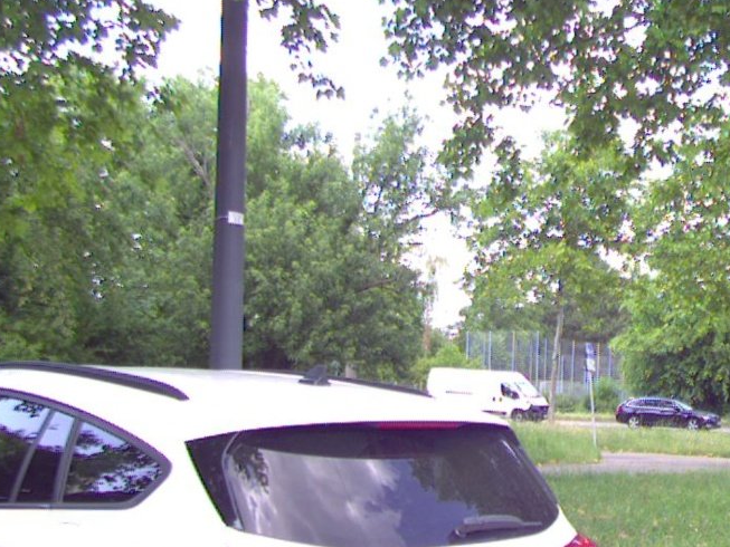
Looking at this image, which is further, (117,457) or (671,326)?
(671,326)

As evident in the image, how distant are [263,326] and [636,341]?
42.6 metres

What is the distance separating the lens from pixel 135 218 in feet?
92.8

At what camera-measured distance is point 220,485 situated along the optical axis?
297cm

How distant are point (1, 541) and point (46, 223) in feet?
62.9

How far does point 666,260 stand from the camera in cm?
3744

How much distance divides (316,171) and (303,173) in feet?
1.26

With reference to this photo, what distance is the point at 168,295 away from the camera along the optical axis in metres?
25.9

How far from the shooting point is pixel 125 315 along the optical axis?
24.0 m

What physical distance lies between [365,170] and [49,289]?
8.26 meters

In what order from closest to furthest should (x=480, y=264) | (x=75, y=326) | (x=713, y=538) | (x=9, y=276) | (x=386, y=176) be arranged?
(x=713, y=538) → (x=75, y=326) → (x=9, y=276) → (x=386, y=176) → (x=480, y=264)

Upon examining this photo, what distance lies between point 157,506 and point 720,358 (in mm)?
61824

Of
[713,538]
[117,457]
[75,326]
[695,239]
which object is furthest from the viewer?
[695,239]

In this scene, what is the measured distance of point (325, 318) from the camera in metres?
25.2

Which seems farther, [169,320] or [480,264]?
[480,264]

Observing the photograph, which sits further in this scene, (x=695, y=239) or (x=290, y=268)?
(x=695, y=239)

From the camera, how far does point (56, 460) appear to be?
3.54 metres

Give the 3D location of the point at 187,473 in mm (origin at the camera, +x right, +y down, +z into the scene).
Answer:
(-471, 517, 2998)

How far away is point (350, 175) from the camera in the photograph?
28727 millimetres

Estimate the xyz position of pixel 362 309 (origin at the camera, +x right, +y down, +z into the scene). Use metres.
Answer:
(-0.03, 0.90, 28.16)

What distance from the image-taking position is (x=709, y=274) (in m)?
33.9

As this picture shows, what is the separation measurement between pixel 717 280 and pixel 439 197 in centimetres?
1185

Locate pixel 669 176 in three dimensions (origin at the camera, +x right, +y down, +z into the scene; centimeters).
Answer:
(991, -306, 3585)
